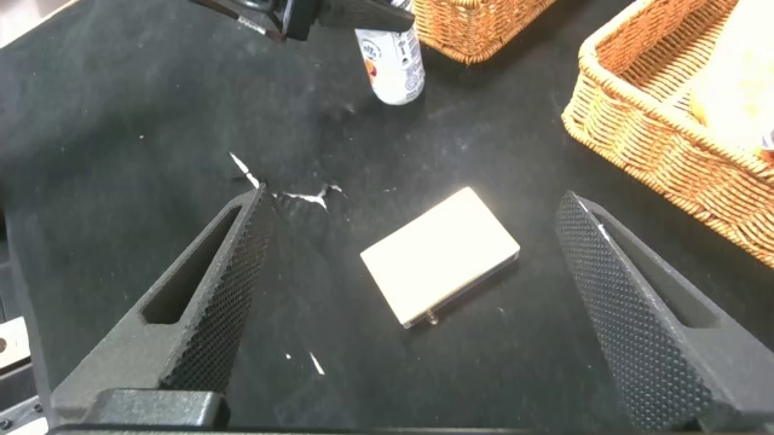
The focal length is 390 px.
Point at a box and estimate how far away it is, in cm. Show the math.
Pixel: (442, 256)
Endpoints: (384, 296), (500, 223)
Size in pixels = √((500 - 384)² + (296 - 223)²) = 137 px
True size ≈ 9.6 cm
Depth = focal length · true size / size in pixels = 390 · 9.6 / 137 = 27.3 cm
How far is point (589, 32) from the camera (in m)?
0.361
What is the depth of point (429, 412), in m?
0.250
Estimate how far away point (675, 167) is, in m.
0.255
